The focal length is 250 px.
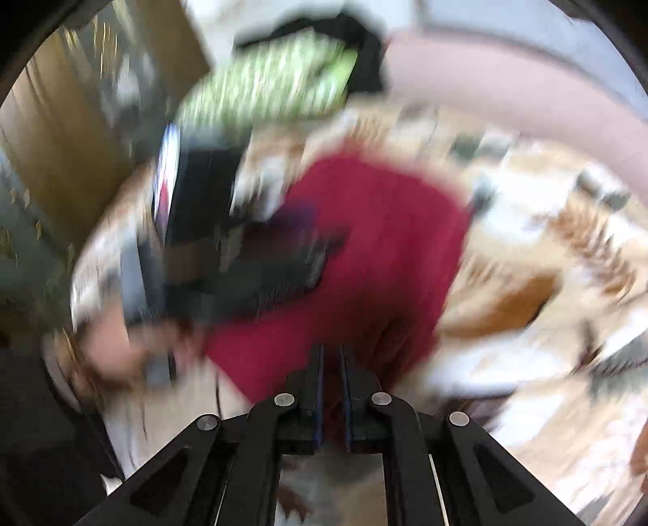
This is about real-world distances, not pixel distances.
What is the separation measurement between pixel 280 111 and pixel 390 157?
23.0cm

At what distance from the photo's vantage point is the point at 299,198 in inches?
10.34

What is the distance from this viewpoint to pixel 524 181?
0.761 feet

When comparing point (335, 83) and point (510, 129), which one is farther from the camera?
point (335, 83)

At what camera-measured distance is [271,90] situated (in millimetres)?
351

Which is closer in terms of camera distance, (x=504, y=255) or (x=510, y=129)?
(x=504, y=255)

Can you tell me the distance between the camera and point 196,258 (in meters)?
0.099

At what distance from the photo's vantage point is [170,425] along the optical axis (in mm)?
175

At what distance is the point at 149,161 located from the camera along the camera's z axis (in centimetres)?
86.6

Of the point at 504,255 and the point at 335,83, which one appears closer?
the point at 504,255

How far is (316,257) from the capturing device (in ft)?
0.585

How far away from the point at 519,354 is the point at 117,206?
95.4 cm

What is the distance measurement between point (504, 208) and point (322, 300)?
0.239 m

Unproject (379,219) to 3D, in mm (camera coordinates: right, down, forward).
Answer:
(47, -61, 214)

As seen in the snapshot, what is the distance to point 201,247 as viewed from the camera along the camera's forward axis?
9.8 cm

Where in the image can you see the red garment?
(385, 242)

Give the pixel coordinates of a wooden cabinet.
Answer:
[81, 121]

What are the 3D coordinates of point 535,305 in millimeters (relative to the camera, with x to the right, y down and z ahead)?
(185, 16, 164)

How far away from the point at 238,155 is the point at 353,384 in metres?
0.096
